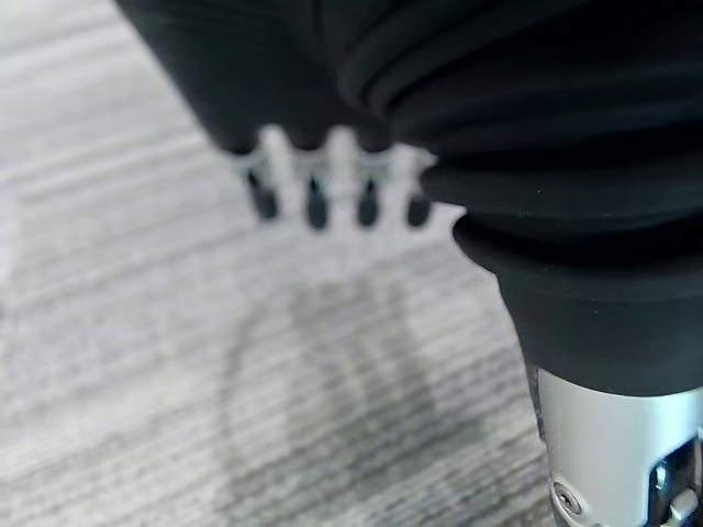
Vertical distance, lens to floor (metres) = 0.201
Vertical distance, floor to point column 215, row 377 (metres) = 0.000
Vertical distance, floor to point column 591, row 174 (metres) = 0.164
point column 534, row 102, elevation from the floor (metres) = 0.168
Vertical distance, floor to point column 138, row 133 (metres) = 0.000
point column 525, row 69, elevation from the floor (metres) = 0.171
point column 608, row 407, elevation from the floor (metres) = 0.120
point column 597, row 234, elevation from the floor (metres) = 0.152
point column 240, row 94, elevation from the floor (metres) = 0.147
